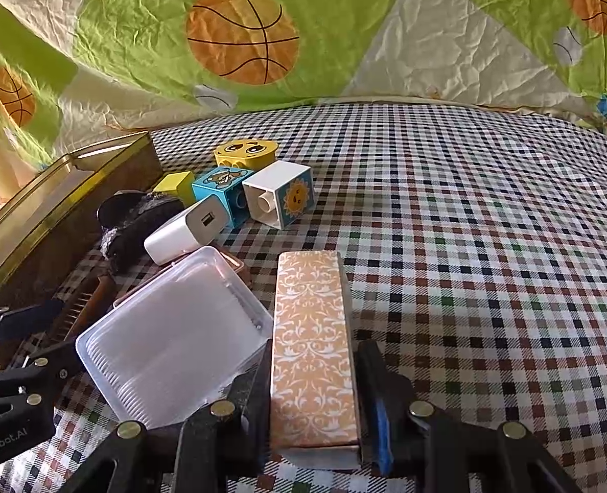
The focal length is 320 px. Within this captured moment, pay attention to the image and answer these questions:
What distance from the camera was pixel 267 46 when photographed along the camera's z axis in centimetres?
35.8

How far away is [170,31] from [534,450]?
0.52 m

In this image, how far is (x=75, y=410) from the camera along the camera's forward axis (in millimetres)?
118

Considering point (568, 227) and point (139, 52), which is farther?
point (139, 52)

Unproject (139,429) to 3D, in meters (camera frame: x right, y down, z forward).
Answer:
(-0.042, 0.045, 0.061)

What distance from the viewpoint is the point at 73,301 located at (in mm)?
163

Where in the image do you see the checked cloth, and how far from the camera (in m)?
(519, 273), 0.154 m

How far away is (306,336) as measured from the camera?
92 millimetres

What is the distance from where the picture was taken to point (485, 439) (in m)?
0.06

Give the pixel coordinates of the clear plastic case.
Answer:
(176, 330)

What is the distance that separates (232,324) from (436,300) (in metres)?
0.10

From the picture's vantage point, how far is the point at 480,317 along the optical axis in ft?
0.45

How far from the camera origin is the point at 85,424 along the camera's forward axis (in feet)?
0.37

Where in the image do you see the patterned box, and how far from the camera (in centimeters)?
[314,354], 8.7 centimeters

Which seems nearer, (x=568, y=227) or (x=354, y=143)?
(x=568, y=227)

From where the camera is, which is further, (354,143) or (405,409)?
(354,143)

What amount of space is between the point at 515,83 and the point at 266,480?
522 mm

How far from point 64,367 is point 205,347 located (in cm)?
8.0

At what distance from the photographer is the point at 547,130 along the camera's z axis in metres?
0.31

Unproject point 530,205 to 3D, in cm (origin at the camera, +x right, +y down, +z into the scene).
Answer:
(18.0, -3.6, 20.2)
